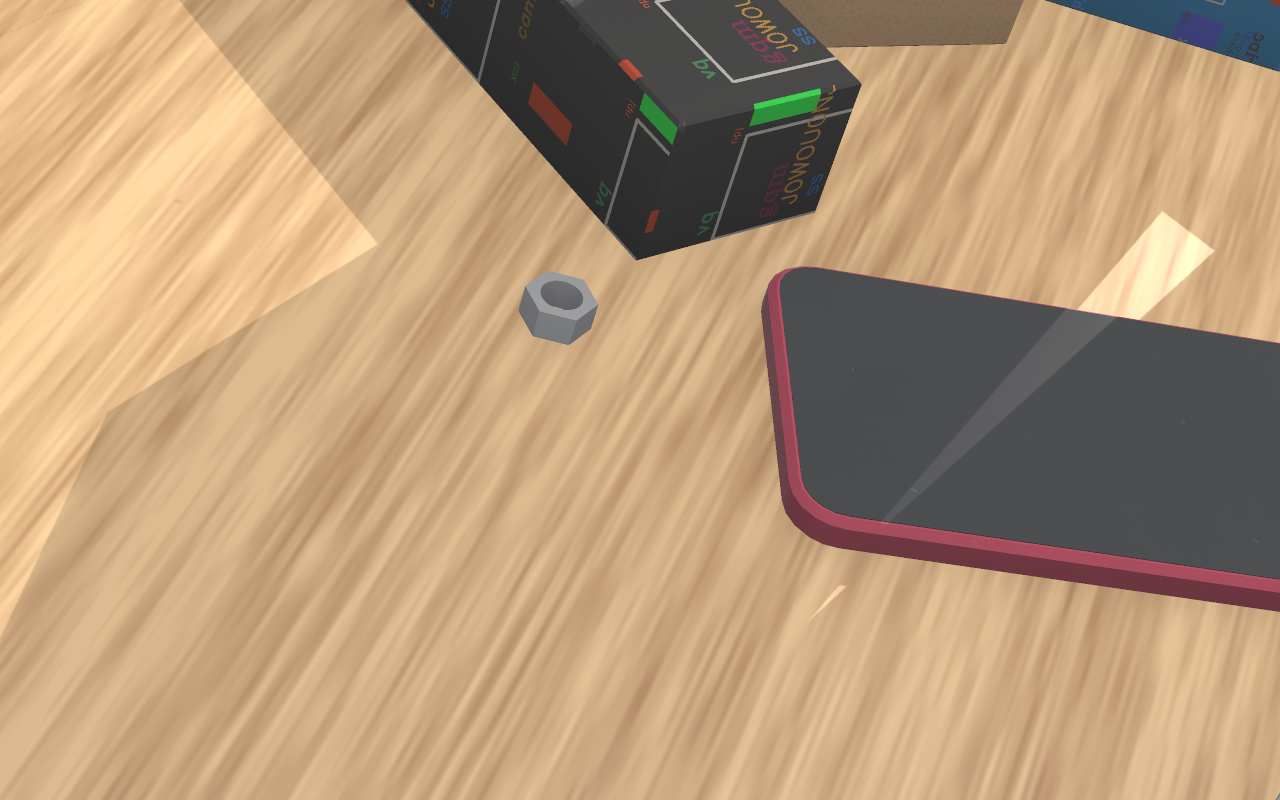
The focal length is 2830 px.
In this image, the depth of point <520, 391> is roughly 541mm.
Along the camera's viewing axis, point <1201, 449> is 565mm out.
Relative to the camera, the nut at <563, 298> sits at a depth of 560mm.
